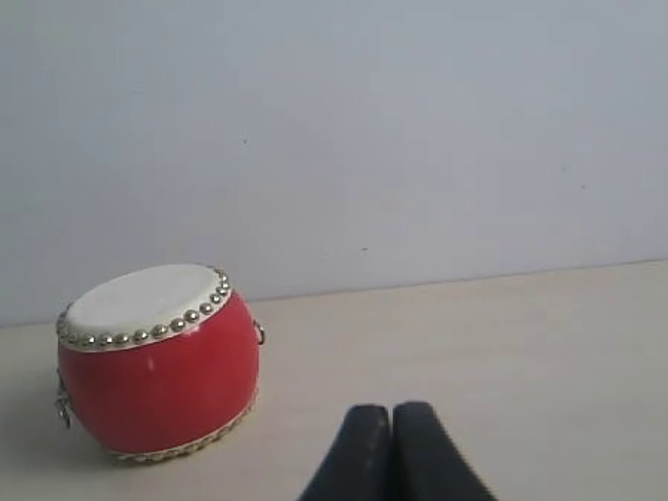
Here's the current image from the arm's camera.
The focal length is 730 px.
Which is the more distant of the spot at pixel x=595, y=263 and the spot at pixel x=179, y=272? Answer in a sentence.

The spot at pixel x=595, y=263, it's more distant.

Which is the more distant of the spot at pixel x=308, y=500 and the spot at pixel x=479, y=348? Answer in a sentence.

The spot at pixel x=479, y=348, it's more distant.

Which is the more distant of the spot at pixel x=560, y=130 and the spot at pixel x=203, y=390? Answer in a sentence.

The spot at pixel x=560, y=130, it's more distant.

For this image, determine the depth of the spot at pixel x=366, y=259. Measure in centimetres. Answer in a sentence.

I'd say 71.0 centimetres.

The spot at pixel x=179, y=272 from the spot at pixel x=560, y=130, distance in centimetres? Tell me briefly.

Best guess: 34.1 centimetres.

